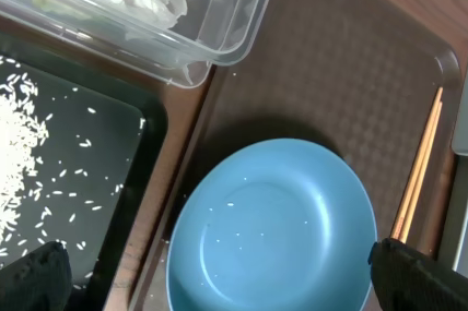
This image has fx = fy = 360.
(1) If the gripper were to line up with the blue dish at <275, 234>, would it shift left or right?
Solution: right
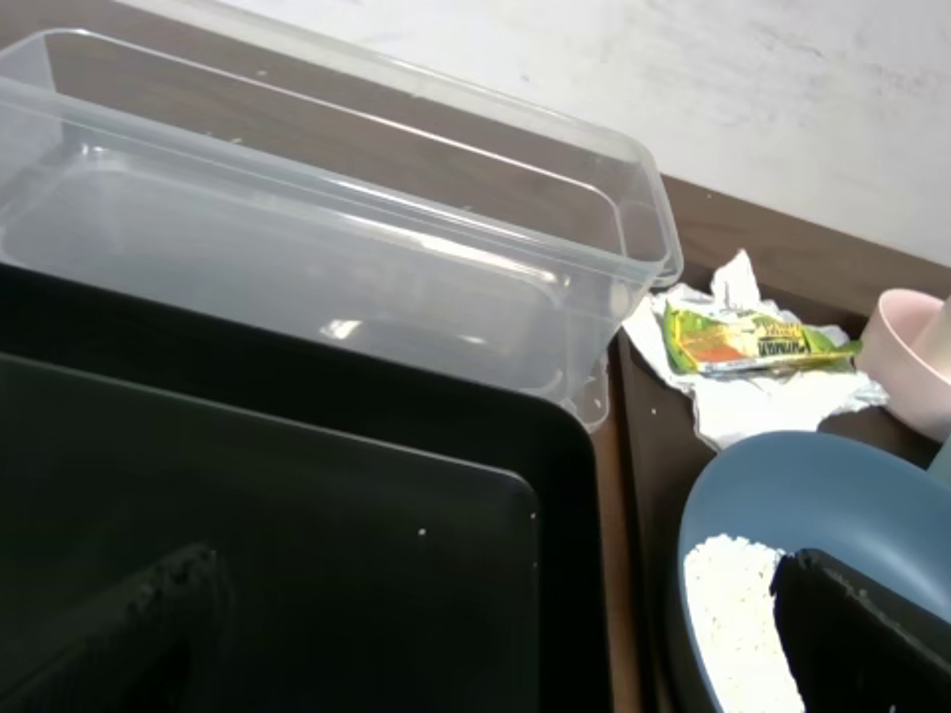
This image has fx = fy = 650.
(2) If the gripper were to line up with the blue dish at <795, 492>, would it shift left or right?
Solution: right
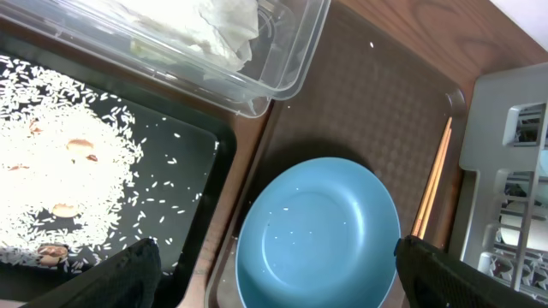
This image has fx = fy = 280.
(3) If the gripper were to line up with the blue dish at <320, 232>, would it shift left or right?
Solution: right
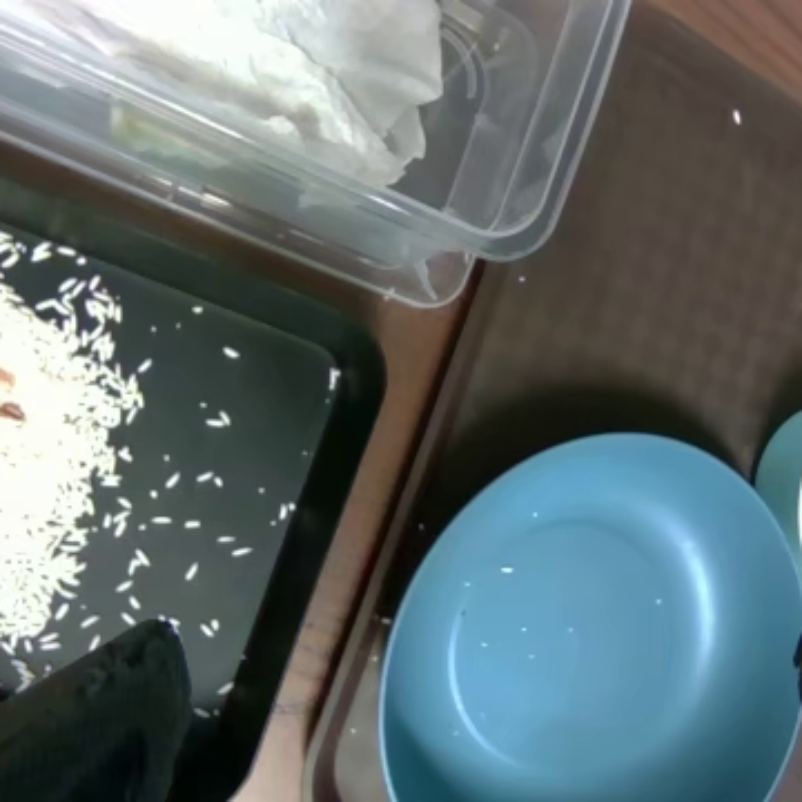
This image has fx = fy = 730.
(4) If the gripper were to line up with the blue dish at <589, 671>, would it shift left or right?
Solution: right
